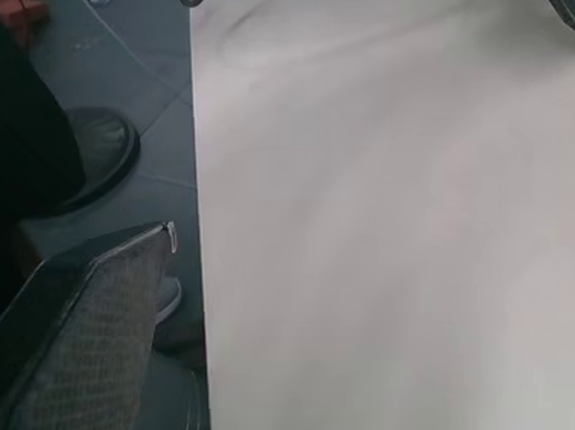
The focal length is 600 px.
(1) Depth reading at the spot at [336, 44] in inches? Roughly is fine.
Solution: 16 inches.
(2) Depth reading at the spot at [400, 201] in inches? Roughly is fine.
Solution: 12 inches.
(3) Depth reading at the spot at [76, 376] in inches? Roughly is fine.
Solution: 3 inches.
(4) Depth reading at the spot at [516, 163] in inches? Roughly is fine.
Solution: 12 inches.
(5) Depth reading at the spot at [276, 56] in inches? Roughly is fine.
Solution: 16 inches.
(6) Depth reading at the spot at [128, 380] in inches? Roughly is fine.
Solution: 3 inches.
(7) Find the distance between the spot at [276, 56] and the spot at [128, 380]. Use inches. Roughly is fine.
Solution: 14 inches.
